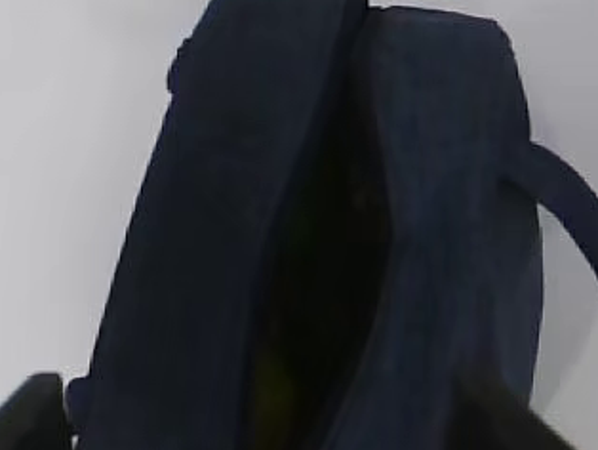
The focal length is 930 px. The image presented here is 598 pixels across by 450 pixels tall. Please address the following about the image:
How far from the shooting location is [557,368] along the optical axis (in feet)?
1.425

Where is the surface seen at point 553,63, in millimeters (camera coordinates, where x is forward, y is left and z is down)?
(467, -124, -79)

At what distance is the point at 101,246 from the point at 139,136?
0.065 m

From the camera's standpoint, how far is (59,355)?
49.8cm

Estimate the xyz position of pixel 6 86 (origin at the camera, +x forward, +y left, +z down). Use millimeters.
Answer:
(546, 172, -81)

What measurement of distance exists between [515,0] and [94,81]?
0.767 feet

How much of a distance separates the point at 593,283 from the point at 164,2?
277 mm

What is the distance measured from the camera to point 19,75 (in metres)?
0.545

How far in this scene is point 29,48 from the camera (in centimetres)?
54.8

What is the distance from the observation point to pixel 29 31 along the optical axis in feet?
1.806

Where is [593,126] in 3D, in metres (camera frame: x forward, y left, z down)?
(0.455, -0.140, -0.047)

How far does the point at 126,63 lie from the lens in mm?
529

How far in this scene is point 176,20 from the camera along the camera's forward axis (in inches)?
20.74

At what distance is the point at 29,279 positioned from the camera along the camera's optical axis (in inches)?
20.20

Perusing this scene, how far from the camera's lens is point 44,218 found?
51.9 centimetres
